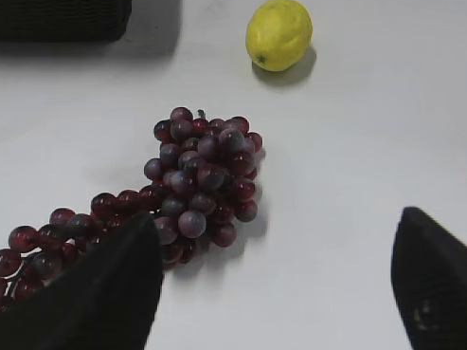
**Question:** Estimate depth: the basket at pixel 33,1. (Unit: cm) Tell me briefly.
**Answer:** 40.6 centimetres or so.

**Question:** Must the end effector translate rightward to align with the basket at pixel 33,1?
**Answer:** Nope

**Question:** From the gripper's perspective, how far above or below its aim is the basket at pixel 33,1? (Unit: cm) Tell me briefly.
**Answer:** About 2.3 centimetres up.

